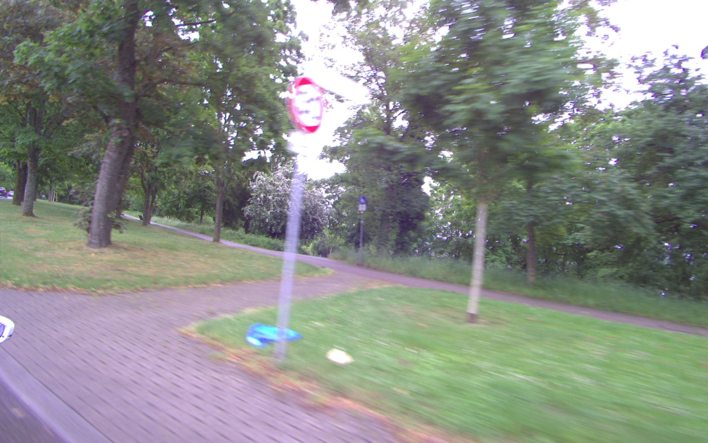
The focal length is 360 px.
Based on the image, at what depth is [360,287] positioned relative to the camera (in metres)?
10.7

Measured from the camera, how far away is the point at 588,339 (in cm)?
635

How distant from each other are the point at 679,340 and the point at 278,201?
26830 mm

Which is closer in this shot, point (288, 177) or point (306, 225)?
point (306, 225)

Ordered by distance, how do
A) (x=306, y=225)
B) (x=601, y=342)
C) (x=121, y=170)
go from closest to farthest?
(x=601, y=342) < (x=121, y=170) < (x=306, y=225)

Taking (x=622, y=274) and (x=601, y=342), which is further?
(x=622, y=274)

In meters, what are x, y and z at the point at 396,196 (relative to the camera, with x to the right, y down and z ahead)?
(2.01, -1.67, 18.07)

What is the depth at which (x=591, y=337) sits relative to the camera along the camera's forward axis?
6449 mm

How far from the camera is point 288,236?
118 feet

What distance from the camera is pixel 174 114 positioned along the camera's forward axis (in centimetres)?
980

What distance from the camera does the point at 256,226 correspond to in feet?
96.4

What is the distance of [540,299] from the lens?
12.7 meters

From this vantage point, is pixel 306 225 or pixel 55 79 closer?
pixel 55 79

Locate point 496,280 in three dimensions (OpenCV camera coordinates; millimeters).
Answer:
(5551, 1873, 14345)

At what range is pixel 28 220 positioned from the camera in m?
15.0

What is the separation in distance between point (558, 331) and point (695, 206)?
8.67 metres

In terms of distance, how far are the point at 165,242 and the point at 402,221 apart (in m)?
11.6

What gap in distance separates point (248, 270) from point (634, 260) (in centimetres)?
1878

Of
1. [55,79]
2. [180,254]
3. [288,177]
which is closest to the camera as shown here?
[55,79]

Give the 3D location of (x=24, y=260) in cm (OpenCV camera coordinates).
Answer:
(-638, 54, 702)

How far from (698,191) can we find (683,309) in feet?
11.7

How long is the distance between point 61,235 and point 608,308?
17.8 metres

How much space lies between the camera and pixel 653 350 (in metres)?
5.94
